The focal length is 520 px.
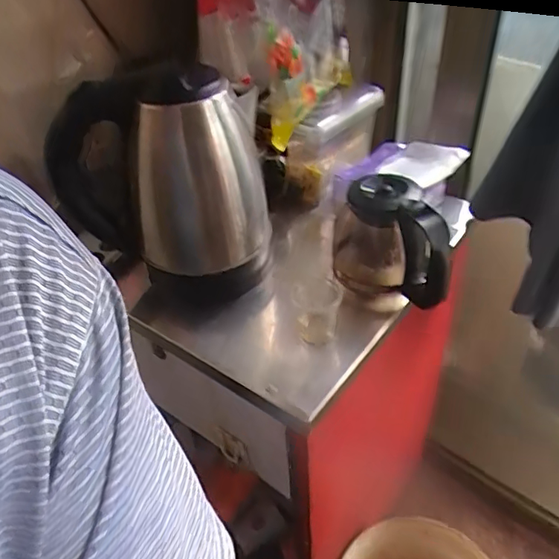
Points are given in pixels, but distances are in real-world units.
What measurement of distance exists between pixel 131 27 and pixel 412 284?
44.0 centimetres

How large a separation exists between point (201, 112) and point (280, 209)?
11.25 inches

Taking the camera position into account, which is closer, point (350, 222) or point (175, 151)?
point (175, 151)

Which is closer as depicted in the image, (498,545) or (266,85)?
(266,85)

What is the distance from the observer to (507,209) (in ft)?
2.191

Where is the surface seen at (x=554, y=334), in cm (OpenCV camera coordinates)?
(60.3, 12.1, 113.5)

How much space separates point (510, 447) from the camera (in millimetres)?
1325

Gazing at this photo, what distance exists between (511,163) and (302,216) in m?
0.292

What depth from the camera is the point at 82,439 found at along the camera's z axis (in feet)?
0.660

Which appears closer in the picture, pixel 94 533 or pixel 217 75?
pixel 94 533

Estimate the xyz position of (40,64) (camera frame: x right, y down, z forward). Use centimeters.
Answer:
(-27.1, -24.4, 58.8)

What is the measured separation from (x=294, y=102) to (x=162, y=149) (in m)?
0.219

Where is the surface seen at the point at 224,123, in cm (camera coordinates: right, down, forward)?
(-5.6, -16.0, 53.3)

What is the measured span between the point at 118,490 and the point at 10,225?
11.3cm

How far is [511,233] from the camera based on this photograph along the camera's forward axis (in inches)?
28.29

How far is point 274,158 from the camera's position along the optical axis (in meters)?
0.725

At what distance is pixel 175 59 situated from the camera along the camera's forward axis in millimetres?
602

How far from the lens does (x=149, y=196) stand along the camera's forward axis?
1.778 feet

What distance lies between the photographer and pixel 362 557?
2.894 ft

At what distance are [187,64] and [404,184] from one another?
0.281 meters

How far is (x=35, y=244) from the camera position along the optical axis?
0.203 meters

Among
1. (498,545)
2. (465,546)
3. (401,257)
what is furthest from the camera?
(498,545)

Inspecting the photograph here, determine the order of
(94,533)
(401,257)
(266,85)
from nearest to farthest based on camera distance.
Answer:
(94,533) < (401,257) < (266,85)
